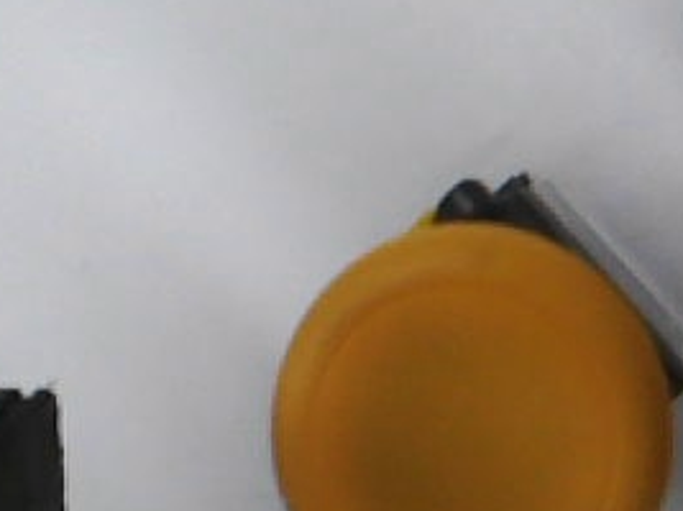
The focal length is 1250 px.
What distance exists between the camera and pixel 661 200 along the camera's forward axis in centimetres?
18.3

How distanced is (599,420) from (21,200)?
0.12m

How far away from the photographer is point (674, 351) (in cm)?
16.3

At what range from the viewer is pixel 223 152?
200 mm

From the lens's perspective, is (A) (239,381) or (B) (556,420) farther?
(A) (239,381)

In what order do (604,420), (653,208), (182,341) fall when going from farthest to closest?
(182,341) > (653,208) > (604,420)

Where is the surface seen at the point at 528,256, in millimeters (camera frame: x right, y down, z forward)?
(17, 0, 115)

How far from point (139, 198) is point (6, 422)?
10.1 centimetres

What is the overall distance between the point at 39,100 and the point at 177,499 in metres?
0.07

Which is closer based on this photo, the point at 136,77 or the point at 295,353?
the point at 295,353

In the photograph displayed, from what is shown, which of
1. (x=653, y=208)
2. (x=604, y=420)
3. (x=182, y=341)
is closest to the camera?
(x=604, y=420)

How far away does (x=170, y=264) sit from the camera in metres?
0.20

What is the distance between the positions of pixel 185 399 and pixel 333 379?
9.0 cm

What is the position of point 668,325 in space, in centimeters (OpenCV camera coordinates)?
(4.6, 1.0, 17.4)

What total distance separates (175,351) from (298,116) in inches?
1.68

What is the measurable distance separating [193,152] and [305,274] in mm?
27

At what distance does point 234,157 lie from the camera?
0.654 feet

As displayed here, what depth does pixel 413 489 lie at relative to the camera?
118 mm

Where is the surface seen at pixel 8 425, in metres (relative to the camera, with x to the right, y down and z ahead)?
(-0.027, 0.014, 0.106)

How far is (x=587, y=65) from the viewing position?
18.4cm

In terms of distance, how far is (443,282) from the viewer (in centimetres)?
11.6

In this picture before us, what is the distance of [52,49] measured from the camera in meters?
0.21

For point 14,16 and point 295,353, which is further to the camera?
point 14,16
